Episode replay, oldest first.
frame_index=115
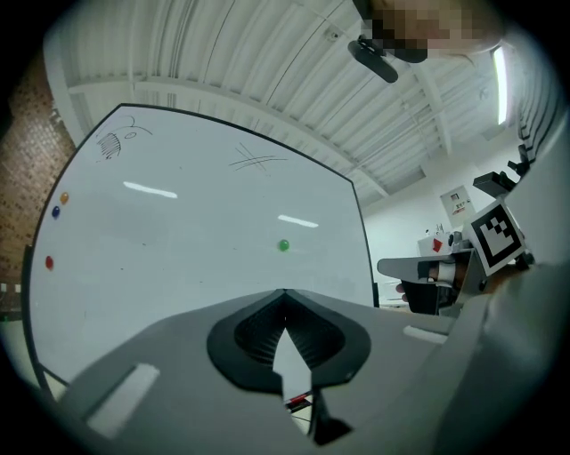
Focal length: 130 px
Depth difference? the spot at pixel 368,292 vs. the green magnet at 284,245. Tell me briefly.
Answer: 12.7 centimetres.
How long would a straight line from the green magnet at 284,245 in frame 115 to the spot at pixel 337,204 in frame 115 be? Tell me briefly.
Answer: Best guess: 34.7 centimetres.
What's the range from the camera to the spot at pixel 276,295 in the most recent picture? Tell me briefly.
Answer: Approximately 9.5 centimetres.
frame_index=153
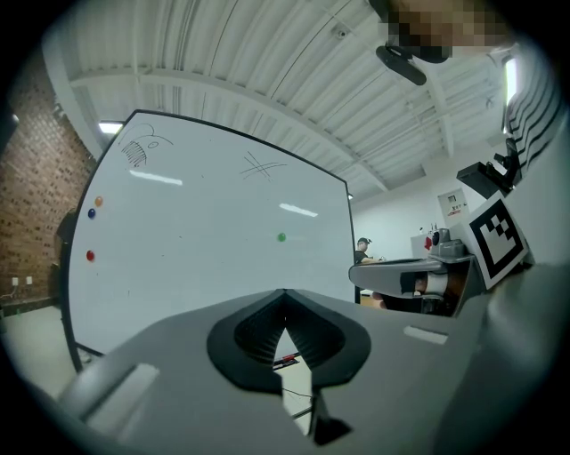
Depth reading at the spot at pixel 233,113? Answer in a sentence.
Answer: It's 140.2 centimetres away.
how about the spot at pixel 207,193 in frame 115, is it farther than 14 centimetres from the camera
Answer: yes
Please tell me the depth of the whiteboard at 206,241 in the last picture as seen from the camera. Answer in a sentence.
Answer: The depth is 35.5 centimetres.
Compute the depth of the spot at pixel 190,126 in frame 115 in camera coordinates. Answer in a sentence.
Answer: Its depth is about 32.4 centimetres.
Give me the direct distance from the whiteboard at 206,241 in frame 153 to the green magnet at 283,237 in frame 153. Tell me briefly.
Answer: Roughly 25.6 centimetres in a straight line.
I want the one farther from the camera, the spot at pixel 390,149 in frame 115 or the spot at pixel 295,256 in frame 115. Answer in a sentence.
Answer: I think the spot at pixel 390,149 in frame 115.
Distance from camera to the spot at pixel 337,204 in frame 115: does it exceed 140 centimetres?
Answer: no
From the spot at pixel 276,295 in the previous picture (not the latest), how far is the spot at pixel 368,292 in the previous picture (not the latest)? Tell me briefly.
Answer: Around 58.2 centimetres, point to point.
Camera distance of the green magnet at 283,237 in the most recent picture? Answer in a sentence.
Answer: Its depth is about 48.6 centimetres.
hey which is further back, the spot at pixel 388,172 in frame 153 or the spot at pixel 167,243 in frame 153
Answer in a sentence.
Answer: The farther one is the spot at pixel 388,172 in frame 153.
